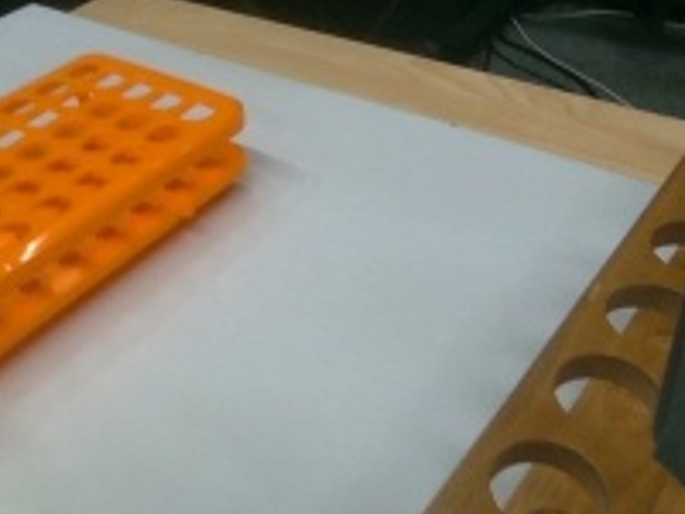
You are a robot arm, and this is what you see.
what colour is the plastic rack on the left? bright orange
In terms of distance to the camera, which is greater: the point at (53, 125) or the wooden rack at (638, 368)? the point at (53, 125)
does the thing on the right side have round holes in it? yes, it has a row of round holes.
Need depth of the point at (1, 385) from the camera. 0.290 m
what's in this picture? an orange plastic rack full of holes and a brown wooden rack with round holes sit on a white sheet on a wooden table, with part of a dark object at the right edge.
